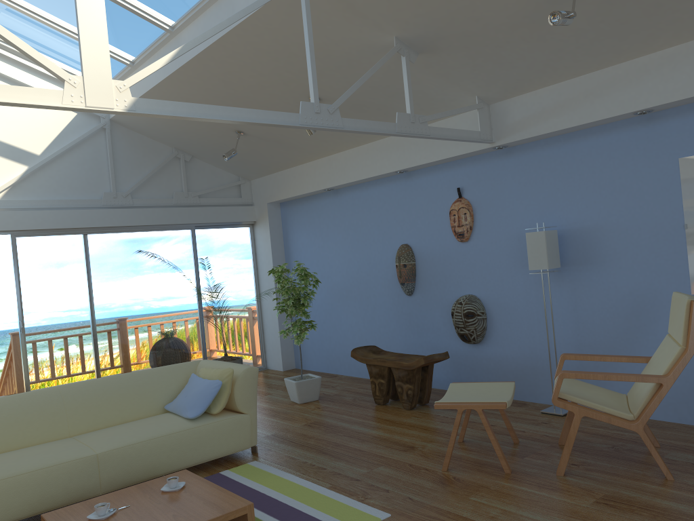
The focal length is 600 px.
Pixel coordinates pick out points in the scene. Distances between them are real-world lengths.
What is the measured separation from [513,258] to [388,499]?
2.57 meters

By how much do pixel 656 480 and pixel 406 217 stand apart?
3.48 m

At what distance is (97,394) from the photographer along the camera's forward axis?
14.4ft

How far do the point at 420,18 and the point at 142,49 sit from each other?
3.10 metres

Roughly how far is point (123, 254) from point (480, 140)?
434cm

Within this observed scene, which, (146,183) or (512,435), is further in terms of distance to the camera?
(146,183)

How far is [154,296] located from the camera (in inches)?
283

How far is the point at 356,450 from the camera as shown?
14.2 feet

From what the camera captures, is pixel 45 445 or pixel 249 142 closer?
pixel 45 445

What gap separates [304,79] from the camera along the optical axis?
5.23 meters

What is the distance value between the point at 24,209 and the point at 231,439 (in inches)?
150

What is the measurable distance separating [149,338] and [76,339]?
0.82 meters

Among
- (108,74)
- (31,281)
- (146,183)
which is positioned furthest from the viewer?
(146,183)

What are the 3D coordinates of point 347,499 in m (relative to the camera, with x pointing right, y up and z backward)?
(0.00, -1.36, -3.43)

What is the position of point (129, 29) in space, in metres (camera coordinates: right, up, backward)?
(-2.02, 2.15, -5.59)

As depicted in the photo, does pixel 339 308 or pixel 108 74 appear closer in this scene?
pixel 108 74

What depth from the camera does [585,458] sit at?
148 inches

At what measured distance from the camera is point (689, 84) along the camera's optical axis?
3.85 metres

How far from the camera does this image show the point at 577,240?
4.74 metres

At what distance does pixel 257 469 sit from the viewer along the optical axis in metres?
4.08

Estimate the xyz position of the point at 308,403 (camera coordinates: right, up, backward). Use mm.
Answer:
(-377, -1405, -5918)

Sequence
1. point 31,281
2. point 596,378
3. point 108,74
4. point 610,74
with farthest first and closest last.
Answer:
point 31,281 > point 610,74 > point 596,378 > point 108,74

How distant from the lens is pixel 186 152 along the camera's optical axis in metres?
7.53
